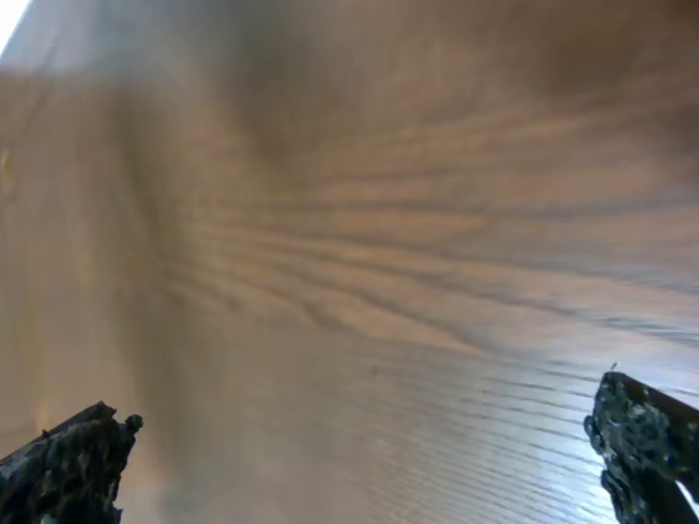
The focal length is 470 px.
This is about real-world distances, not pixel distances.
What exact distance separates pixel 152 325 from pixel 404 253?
0.293 m

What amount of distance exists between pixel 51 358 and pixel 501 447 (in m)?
0.747

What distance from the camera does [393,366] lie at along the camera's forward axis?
0.214 m

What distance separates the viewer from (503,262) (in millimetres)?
171

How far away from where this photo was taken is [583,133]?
0.478 ft

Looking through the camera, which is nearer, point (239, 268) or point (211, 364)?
point (239, 268)

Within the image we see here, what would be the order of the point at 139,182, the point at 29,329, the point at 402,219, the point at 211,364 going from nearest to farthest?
the point at 402,219 < the point at 211,364 < the point at 139,182 < the point at 29,329

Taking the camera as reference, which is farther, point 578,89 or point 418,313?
point 418,313

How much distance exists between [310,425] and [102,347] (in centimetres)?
36.0

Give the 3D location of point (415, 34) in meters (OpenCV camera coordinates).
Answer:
(0.026, -0.088, 0.183)

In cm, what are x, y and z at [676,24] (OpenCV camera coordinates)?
(8.7, -6.3, 12.6)

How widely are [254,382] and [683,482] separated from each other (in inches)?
10.22

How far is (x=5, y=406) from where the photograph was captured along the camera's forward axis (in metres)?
0.778

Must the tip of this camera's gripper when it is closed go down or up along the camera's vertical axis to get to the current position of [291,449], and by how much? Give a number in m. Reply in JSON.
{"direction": "down", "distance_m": 0.078}

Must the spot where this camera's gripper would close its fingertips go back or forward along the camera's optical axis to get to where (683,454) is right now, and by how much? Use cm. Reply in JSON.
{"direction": "back", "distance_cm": 2.5}

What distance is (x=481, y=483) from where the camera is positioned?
19.0 cm

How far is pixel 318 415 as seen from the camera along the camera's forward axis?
0.259m

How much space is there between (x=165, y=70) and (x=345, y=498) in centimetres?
30.3

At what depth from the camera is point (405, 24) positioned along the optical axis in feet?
0.608

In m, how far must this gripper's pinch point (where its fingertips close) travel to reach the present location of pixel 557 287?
0.099

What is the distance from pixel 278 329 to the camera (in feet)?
0.899

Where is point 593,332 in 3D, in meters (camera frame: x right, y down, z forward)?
(0.078, 0.023, 0.152)

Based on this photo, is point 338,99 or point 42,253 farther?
point 42,253

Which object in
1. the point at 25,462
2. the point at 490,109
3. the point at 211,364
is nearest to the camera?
the point at 25,462

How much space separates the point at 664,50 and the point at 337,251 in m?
0.147

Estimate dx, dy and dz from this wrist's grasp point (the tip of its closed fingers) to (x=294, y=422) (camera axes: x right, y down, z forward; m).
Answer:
(-0.029, 0.060, 0.181)

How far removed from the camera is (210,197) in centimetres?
31.0
